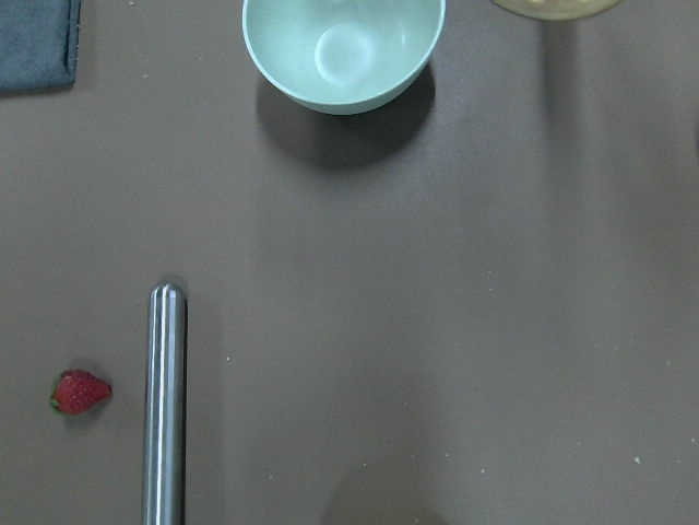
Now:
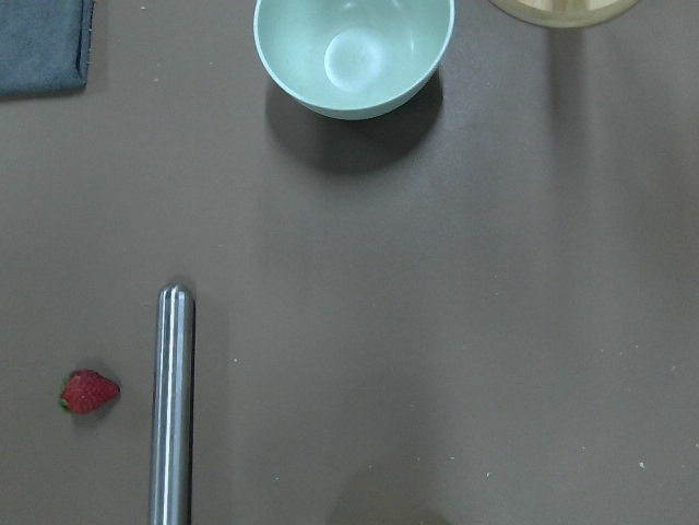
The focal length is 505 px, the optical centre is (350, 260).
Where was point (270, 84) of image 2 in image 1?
[260, 80]
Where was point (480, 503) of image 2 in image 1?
[475, 500]
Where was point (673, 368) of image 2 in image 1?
[668, 362]
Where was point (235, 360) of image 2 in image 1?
[227, 359]
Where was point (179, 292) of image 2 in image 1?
[170, 291]
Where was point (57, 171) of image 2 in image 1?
[46, 169]
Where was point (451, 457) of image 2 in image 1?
[446, 454]
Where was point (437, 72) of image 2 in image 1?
[429, 65]
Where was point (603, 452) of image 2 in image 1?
[598, 447]
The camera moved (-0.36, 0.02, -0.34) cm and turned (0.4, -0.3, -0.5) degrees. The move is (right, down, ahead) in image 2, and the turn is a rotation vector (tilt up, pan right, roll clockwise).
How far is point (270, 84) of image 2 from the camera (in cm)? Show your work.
Same point in image 1: (260, 80)
Lens distortion: small
Without the rotation = (260, 80) rotated by (-0.4, 0.3, 0.5) degrees = (264, 83)
Parallax in x = 264 - 270 = -6 px, too small to triangulate
Depth ≈ 39.6 cm
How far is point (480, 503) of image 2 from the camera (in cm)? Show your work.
Same point in image 1: (475, 500)
Lens distortion: small
Without the rotation = (475, 500) rotated by (-0.4, 0.3, 0.5) degrees = (476, 506)
Parallax in x = 476 - 480 = -4 px, too small to triangulate
Depth ≈ 32.9 cm
